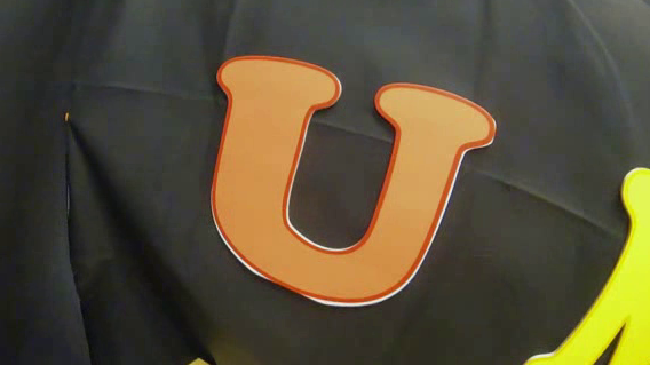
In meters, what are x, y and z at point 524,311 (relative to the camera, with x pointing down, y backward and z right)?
(0.132, -0.320, 0.219)

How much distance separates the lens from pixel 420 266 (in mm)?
362

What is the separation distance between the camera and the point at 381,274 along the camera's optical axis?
1.235 ft

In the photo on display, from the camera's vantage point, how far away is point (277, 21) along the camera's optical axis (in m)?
0.404

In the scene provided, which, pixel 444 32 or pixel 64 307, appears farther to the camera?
pixel 64 307

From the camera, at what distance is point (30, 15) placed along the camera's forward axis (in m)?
0.433

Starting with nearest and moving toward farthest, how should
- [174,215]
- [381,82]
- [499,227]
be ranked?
[499,227] < [381,82] < [174,215]

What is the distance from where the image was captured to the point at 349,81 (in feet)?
1.252

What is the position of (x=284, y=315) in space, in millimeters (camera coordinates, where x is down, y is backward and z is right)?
(184, -421, -45)

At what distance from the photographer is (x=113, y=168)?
50.2 cm

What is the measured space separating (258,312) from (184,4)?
19.64 inches

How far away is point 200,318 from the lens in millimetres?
479

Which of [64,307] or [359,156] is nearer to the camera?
[359,156]

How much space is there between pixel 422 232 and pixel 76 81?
60.7cm

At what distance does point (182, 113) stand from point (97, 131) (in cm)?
18.3

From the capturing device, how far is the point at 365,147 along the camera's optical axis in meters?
0.379

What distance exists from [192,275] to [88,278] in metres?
0.278

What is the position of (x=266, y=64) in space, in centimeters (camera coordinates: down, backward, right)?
(-15.9, -41.1, -6.0)

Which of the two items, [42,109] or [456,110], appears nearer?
[456,110]

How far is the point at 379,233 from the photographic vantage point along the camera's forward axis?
376mm

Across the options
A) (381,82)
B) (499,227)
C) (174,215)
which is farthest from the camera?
(174,215)

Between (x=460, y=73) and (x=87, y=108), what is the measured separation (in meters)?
0.553

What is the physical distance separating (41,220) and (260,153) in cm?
45.7
